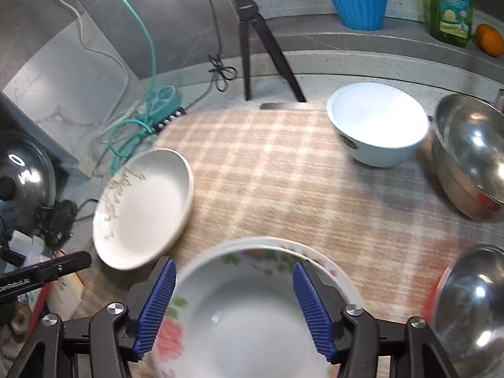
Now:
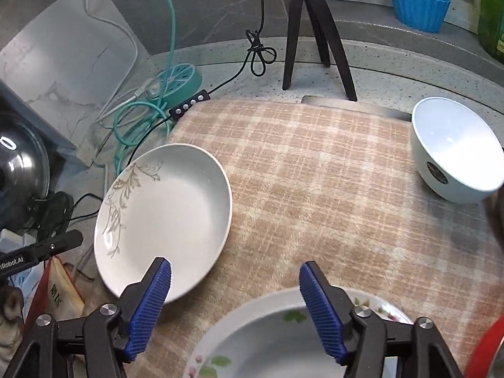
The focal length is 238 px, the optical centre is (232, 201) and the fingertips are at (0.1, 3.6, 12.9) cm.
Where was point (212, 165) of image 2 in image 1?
[181, 163]
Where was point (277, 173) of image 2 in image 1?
[230, 164]
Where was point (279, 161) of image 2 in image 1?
[232, 155]
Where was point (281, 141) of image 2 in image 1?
[235, 140]
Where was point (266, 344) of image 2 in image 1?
[219, 284]
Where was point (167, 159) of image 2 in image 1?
[150, 162]
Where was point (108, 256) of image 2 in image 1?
[105, 240]
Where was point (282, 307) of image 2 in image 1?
[222, 252]
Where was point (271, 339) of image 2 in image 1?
[222, 280]
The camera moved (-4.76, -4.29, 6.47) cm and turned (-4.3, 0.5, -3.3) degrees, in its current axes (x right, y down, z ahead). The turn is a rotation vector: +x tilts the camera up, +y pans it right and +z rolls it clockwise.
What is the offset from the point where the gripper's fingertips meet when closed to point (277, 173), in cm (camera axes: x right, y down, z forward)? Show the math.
In image 1: (230, 164)
Lens distortion: small
Corrected for the turn = (230, 164) rotated by (4.3, -0.5, 3.3) degrees = (231, 145)
Disparity in x = 231 - 277 = -46 px
Pixels from centre = 231 - 232 = -1 px
Depth = (focal length × move right - pixels from centre × move ahead) / disparity = (238 × (-4.76) - (-1) × 6.47) / (-46) = (-1132.88 - (-6.47)) / (-46) = -1126.41 / (-46) = 24.5 cm
Right of the camera ≈ 4.8 cm
Down from the camera ≈ -2.9 cm
From the fingertips = (right, down, depth) - fingertips = (4.8, -2.9, 24.5) - (0.1, 3.6, 12.9) = (4.7, -6.5, 11.6) cm
Between the fingers? no
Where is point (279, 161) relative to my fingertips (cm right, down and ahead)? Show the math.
In image 1: (232, 155)
Lens distortion: small
Corrected for the turn = (232, 155) rotated by (4.3, -0.5, 3.3) degrees = (233, 136)
Disparity in x = 233 - 279 = -46 px
Pixels from centre = 233 - 232 = 1 px
Depth = (focal length × move right - pixels from centre × move ahead) / disparity = (238 × (-4.76) - 1 × 6.47) / (-46) = (-1132.88 - 6.47) / (-46) = -1139.35 / (-46) = 24.8 cm
Right of the camera ≈ 5.1 cm
Down from the camera ≈ -4.4 cm
From the fingertips = (right, down, depth) - fingertips = (5.1, -4.4, 24.8) - (0.1, 3.6, 12.9) = (5.0, -8.0, 11.9) cm
Between the fingers? no
